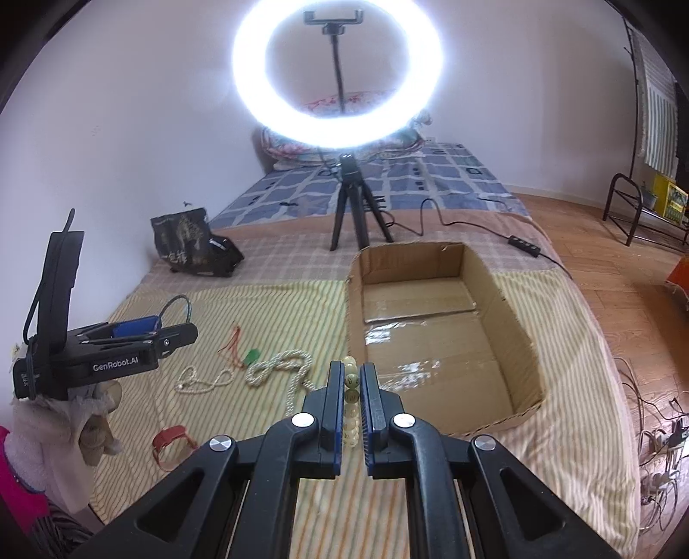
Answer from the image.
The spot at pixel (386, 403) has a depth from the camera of 8.6cm.
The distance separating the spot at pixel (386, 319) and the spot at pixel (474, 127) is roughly 155.3cm.
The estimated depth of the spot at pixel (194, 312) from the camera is 42.0cm.
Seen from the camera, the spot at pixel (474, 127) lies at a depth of 121.4cm.
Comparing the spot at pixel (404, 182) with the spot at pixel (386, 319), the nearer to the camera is the spot at pixel (386, 319).
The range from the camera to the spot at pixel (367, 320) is 34.5cm.
